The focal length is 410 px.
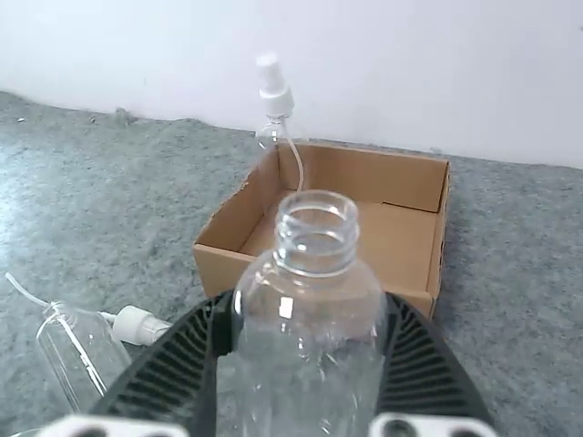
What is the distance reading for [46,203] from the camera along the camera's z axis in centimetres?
42.4

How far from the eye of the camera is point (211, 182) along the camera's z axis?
0.439m

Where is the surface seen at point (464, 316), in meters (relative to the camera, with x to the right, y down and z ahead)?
(0.117, 0.070, 0.295)

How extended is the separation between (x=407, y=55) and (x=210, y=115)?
256 mm

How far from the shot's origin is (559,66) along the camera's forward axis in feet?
1.211

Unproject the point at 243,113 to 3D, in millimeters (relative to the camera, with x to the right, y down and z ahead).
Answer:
(-71, -133, 514)

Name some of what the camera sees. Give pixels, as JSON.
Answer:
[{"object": "uncapped bottle", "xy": [316, 231]}]

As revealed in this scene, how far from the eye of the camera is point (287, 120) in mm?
321

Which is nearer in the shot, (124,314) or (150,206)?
(124,314)

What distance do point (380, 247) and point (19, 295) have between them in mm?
294

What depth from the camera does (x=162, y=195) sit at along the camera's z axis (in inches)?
16.71

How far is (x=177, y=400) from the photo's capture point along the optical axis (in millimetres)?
83

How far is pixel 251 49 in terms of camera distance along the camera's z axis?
461 millimetres

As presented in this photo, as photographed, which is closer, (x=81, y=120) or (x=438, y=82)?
(x=438, y=82)

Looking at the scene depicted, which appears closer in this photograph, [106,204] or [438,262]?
[438,262]

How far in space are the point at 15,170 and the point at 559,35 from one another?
1.905ft

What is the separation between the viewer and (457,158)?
45.0 cm

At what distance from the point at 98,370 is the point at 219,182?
0.728ft
